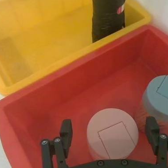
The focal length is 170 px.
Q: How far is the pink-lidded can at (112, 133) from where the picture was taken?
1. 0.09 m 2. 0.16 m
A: 2. 0.16 m
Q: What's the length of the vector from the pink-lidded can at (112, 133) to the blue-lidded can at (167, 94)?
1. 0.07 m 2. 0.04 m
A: 1. 0.07 m
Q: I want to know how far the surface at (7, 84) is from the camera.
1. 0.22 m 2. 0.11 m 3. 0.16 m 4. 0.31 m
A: 1. 0.22 m
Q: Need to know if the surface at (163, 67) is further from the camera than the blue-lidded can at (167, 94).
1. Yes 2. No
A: 1. Yes
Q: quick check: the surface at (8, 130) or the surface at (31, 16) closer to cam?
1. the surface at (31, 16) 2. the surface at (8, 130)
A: 2. the surface at (8, 130)
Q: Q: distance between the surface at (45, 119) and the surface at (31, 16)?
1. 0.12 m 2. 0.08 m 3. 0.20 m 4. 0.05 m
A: 3. 0.20 m
